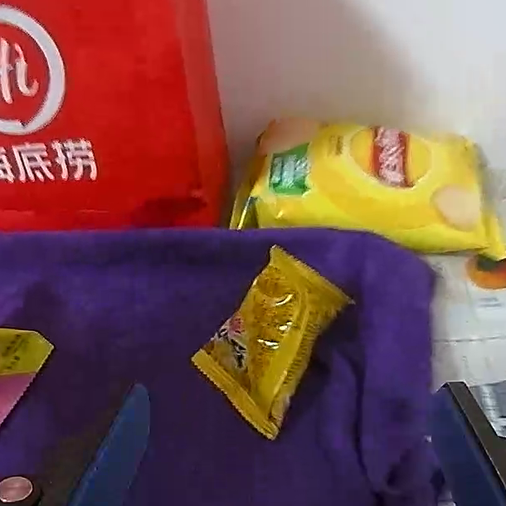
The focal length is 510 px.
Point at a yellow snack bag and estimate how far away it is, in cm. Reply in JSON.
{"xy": [260, 352], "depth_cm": 25.0}
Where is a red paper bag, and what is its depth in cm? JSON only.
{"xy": [29, 12], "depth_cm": 22.0}
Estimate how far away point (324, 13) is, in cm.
34.7
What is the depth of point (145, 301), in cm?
31.9
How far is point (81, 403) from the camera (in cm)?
26.5
